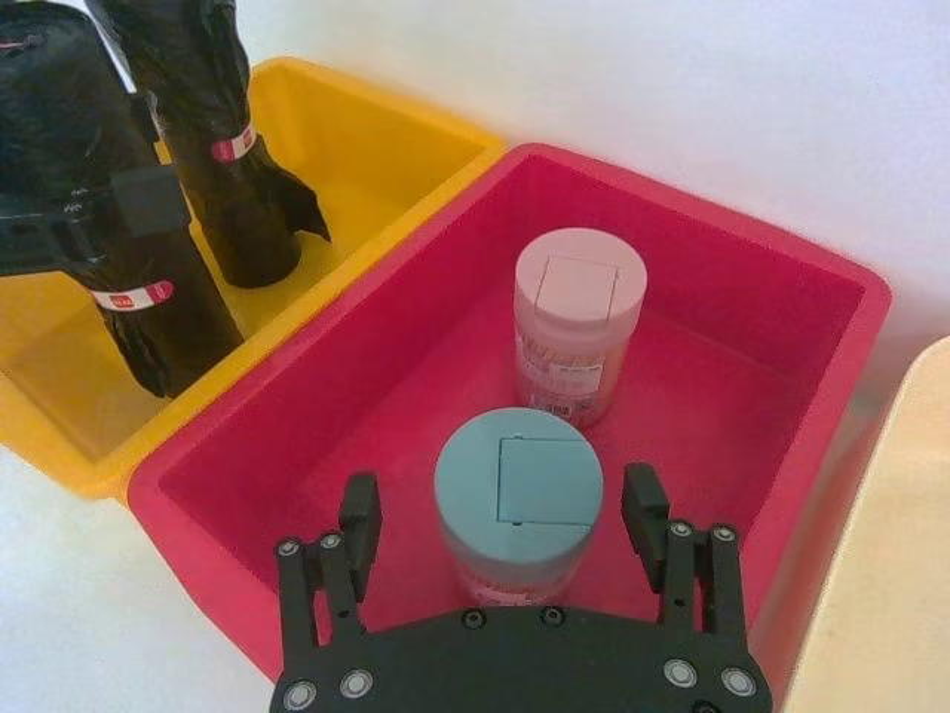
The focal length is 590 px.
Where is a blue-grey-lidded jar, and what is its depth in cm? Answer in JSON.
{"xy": [520, 483], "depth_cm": 16.8}
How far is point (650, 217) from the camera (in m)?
0.28
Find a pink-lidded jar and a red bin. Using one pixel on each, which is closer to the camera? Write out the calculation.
Pink-lidded jar: at (579, 320), depth ≈ 20.9 cm
Red bin: at (698, 208), depth ≈ 26.6 cm
Depths: 20.9 < 26.6
Closer to the camera: pink-lidded jar
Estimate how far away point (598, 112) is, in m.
0.28
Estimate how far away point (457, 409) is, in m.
0.28
